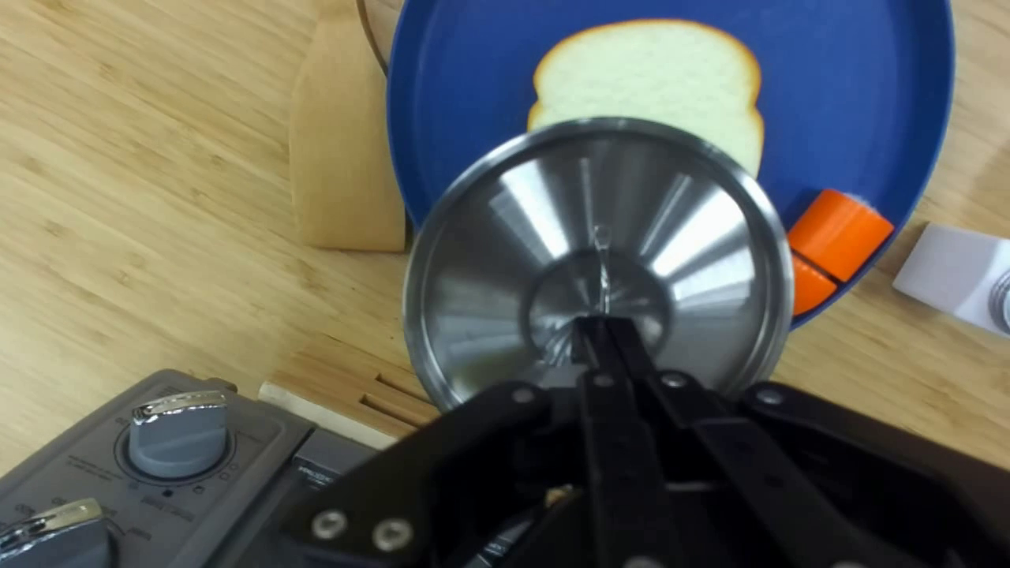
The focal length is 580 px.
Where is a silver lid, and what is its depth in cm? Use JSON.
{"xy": [693, 244], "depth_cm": 17.3}
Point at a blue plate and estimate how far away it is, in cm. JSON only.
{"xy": [465, 87], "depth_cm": 28.5}
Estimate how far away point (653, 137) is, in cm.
16.4
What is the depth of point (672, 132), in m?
0.16
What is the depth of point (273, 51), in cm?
29.4
